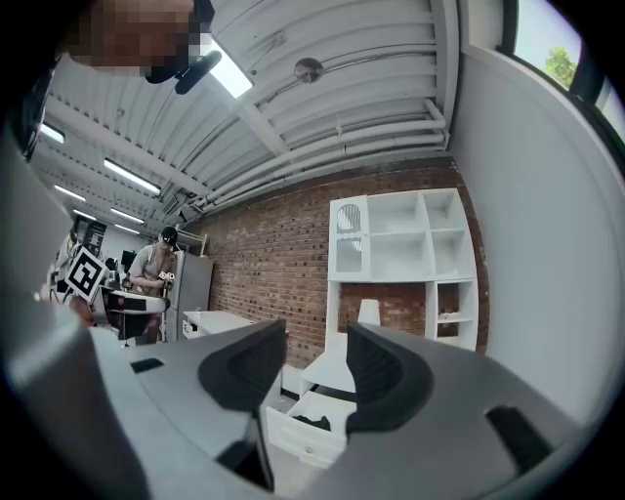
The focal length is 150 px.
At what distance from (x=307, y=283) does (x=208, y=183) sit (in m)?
2.791

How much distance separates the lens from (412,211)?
1.127 metres

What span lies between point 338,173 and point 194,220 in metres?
3.545

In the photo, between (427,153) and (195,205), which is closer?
(427,153)

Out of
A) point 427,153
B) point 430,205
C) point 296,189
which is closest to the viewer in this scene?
point 430,205

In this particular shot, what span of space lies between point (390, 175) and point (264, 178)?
155.0 cm

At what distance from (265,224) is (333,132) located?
1.465m

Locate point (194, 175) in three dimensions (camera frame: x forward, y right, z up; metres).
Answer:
(2.124, -2.268, 1.359)

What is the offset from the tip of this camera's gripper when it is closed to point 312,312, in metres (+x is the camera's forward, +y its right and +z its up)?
(1.244, -0.027, -0.574)

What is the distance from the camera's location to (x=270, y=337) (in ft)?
0.289

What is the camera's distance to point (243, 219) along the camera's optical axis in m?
2.190

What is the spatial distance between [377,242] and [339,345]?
870 mm

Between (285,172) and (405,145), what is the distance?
1.387 metres

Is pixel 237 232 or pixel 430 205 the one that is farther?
pixel 237 232

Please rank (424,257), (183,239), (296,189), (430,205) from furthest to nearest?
(183,239) → (296,189) → (430,205) → (424,257)

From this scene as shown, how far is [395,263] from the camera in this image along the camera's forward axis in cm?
109.7

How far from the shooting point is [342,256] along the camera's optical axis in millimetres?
1039

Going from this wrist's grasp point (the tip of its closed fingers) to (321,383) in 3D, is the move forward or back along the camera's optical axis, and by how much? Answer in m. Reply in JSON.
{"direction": "forward", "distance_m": 0.442}

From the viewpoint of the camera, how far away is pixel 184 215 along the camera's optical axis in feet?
9.116

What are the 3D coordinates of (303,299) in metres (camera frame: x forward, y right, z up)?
(1.424, -0.124, -0.523)

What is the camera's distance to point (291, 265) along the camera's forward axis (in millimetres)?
1587

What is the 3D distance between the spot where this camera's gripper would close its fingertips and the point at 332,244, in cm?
99.6

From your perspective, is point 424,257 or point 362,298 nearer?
point 424,257

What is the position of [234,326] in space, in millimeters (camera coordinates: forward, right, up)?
(1301, -839, -824)

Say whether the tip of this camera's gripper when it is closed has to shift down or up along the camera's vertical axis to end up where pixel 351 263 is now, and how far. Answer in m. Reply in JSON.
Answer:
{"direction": "down", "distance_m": 0.057}

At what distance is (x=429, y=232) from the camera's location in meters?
0.836

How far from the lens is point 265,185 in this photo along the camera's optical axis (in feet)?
6.290
